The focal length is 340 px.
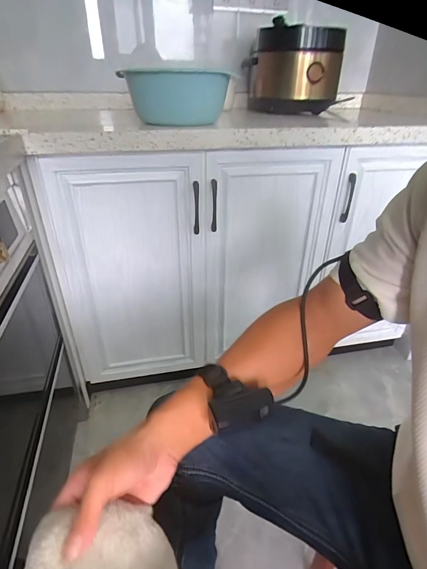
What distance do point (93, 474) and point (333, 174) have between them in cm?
84.1

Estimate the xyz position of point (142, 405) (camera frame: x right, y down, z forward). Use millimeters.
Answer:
(-232, 396, 1116)

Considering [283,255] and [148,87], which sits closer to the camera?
[148,87]

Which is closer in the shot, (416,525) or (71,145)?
(416,525)

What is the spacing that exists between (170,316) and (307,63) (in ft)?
2.761

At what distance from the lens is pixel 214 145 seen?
0.768 meters

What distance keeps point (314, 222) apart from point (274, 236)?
0.117m

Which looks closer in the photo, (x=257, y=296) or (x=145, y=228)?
(x=145, y=228)

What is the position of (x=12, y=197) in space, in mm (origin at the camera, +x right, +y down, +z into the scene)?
(-394, -171, 677)

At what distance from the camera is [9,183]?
661mm

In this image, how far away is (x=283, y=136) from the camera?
2.552 feet

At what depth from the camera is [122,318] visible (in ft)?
3.203

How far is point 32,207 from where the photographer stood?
28.61 inches

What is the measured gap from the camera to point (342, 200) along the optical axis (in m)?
0.932

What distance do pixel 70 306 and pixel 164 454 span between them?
2.098 feet

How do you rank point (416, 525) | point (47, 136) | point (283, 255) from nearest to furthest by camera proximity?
1. point (416, 525)
2. point (47, 136)
3. point (283, 255)

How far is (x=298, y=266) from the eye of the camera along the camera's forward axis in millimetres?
1044

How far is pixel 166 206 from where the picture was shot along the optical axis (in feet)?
2.792

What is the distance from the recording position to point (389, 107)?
1.244 m

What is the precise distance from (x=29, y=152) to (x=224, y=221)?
464 mm

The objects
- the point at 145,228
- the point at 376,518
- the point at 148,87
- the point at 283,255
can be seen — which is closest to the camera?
the point at 376,518

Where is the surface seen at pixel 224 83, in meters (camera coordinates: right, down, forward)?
(0.026, -0.460, 0.791)

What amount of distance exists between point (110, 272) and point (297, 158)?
54.7 centimetres
